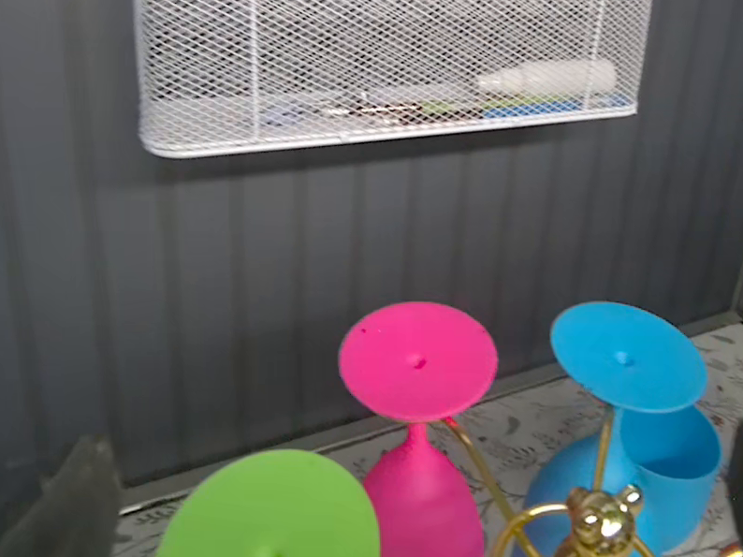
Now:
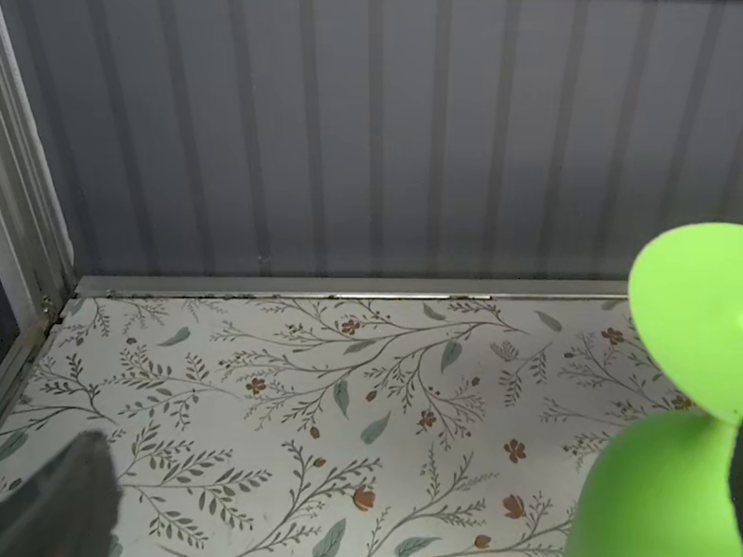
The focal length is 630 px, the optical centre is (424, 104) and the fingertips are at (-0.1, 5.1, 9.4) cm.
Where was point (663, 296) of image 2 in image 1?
[188, 555]
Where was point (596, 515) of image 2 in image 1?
out of view
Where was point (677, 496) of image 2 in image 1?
out of view
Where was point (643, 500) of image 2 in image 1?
out of view
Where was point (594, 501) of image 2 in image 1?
out of view
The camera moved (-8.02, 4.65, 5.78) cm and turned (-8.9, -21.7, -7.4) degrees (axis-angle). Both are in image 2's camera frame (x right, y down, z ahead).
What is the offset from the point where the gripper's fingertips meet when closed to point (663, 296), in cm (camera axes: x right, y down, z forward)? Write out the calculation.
Same point in image 1: (188, 555)
Lens distortion: small
With the camera's turn undone = (188, 555) rotated by (8.9, 21.7, 7.4) degrees = (404, 381)
Shift in x = 404 - 663 = -259 px
Pixels from centre = 404 - 424 = -20 px
Depth = (focal length × move right - pixels from centre × move ahead) / shift = (630 × (-8.02) - (-20) × 5.78) / (-259) = (-5052.6 - (-115.6)) / (-259) = -4937 / (-259) = 19.1 cm
Right of the camera ≈ 7.2 cm
Down from the camera ≈ 5.4 cm
Offset = (right, down, depth) - fingertips = (7.2, 5.4, 19.1) - (-0.1, 5.1, 9.4) = (7.3, 0.3, 9.7) cm
Between the fingers? no
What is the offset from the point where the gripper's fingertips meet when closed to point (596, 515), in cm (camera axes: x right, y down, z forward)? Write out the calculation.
Same point in image 1: out of view, so can't triangulate
Depth ≈ 24.0 cm
Right of the camera ≈ 6.5 cm
Down from the camera ≈ 14.6 cm
Offset = (right, down, depth) - fingertips = (6.5, 14.6, 24.0) - (-0.1, 5.1, 9.4) = (6.6, 9.5, 14.6) cm
Between the fingers? no
